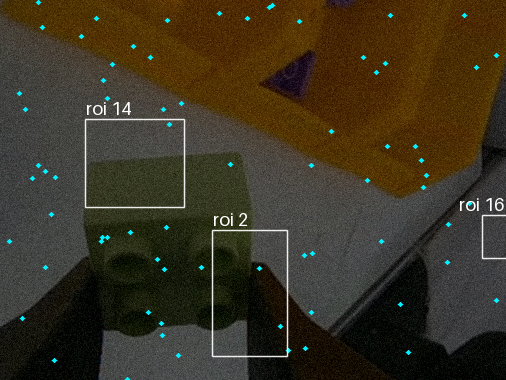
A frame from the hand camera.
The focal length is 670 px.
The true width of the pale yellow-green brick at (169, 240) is 3 cm.
